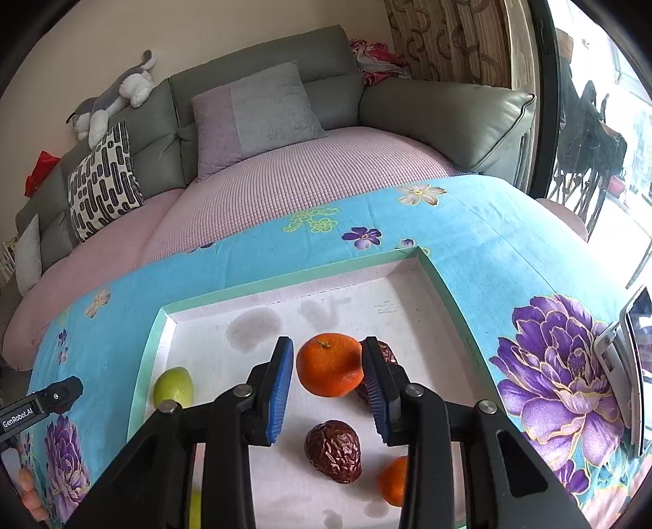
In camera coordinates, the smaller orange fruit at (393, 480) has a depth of 10.3 centimetres.
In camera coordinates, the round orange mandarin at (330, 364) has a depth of 12.0 centimetres.
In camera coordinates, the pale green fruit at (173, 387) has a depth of 16.6 centimetres.
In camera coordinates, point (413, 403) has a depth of 7.0 centimetres.
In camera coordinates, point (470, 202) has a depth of 31.4 centimetres.
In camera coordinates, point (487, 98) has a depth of 35.2 centimetres.
